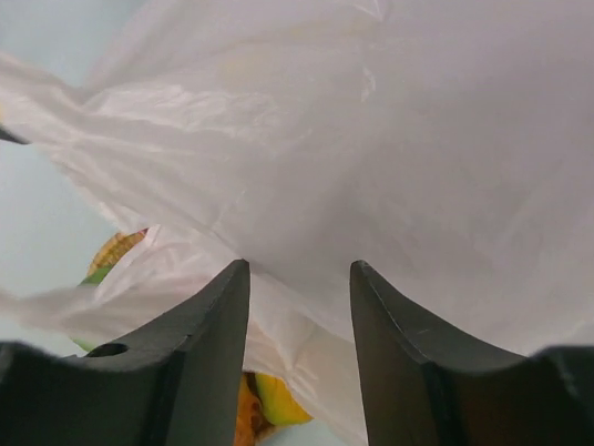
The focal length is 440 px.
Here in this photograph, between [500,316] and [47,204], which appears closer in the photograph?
[500,316]

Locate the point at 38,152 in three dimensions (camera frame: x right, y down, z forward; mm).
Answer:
(-238, -65, 399)

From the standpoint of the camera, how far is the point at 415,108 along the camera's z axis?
0.26 meters

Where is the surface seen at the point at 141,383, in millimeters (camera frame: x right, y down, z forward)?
(-19, 19, 52)

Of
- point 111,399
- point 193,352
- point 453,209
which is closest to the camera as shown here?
point 111,399

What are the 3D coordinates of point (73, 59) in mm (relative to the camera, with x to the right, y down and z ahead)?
(-197, -144, 381)

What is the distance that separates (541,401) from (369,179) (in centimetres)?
21.7

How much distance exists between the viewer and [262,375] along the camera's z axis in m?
0.29

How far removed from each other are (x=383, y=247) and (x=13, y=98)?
0.19m

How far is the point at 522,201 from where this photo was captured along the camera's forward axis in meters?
0.26

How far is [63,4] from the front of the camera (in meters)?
0.38

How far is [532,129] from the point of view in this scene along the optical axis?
26.3 centimetres

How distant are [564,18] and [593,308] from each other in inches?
7.11

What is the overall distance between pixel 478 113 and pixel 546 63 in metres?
0.05

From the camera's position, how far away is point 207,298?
107 mm

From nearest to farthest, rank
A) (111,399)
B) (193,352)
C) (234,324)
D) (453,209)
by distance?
1. (111,399)
2. (193,352)
3. (234,324)
4. (453,209)

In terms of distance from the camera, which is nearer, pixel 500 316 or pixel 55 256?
pixel 500 316

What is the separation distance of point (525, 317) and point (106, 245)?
0.31 metres

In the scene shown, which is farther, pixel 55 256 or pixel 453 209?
pixel 55 256

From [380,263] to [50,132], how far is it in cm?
17.7

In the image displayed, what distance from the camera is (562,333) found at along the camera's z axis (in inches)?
10.49

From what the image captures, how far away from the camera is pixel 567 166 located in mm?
263

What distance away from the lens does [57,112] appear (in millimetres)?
142
